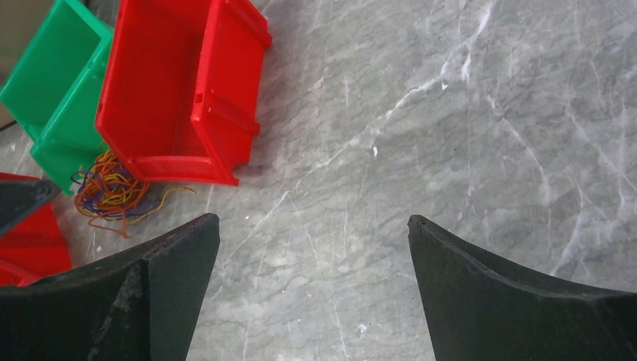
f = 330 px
finger-to-green bin at (52, 88) gap: 405 millimeters
finger-to-large red bin at (178, 127) gap: 258 millimeters
